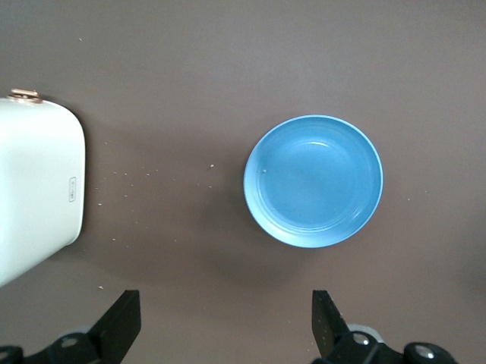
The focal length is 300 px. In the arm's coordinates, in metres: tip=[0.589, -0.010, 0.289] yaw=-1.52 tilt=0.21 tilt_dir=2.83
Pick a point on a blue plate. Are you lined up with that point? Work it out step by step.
Blue plate: at (314, 171)
Spot straight below the gripper: (252, 173)
Offset right in the image: about 0.092 m
Offset up in the image: about 0.000 m
Image right, in the arm's axes = (cos(yaw), sin(yaw)) = (cos(-1.52), sin(-1.52)) = (0.051, -0.999)
Image up, in the arm's axes = (-sin(yaw), cos(yaw)) = (0.999, 0.051)
Move = offset right * image right + offset up * image up = 0.092 * (0.051, -0.999) + 0.000 * (0.999, 0.051) = (0.005, -0.092) m
Target = tip + move = (0.589, -0.010) + (0.005, -0.092) = (0.594, -0.102) m
Length of the move = sqrt(0.005^2 + (-0.092)^2) = 0.092 m
Lined up (within 0.02 m)? 0.092 >= 0.02, so no
